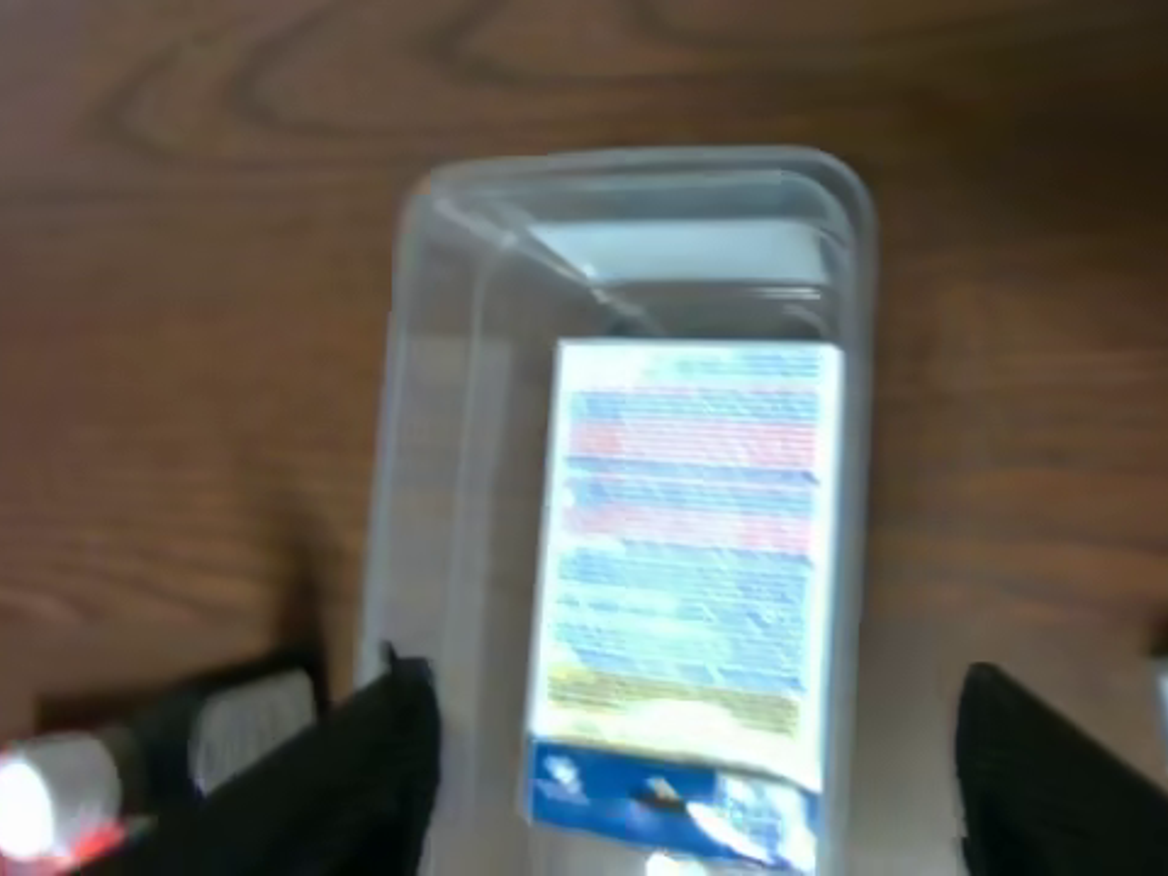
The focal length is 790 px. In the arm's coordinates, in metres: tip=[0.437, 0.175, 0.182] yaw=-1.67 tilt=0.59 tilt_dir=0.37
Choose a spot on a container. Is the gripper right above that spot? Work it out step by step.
Container: at (641, 242)
Spot straight below the gripper: (845, 591)
Offset right in the picture ≈ -0.059 m
Offset up in the picture ≈ 0.109 m
Picture right, in the arm's axes = (cos(yaw), sin(yaw)) = (cos(-1.67), sin(-1.67)) = (-0.099, -0.995)
Picture up, in the arm's axes = (-sin(yaw), cos(yaw)) = (0.995, -0.099)
Move = offset right · picture right + offset up · picture up = -0.059 · (-0.099, -0.995) + 0.109 · (0.995, -0.099) = (0.114, 0.048) m
New position = tip + move = (0.437, 0.175) + (0.114, 0.048) = (0.551, 0.223) m
Length of the move = √(0.114² + 0.048²) = 0.124 m
Lined up (within 0.02 m)? 0.124 ≥ 0.02, so no
